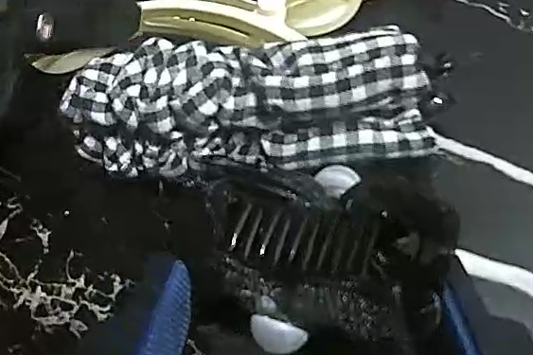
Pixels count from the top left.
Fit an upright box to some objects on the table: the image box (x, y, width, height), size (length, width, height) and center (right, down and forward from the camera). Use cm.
- black white checkered scrunchie: [62, 27, 373, 150], [8.9, 2.7, 3.3], [-0.5, -1.3, 14.4] cm

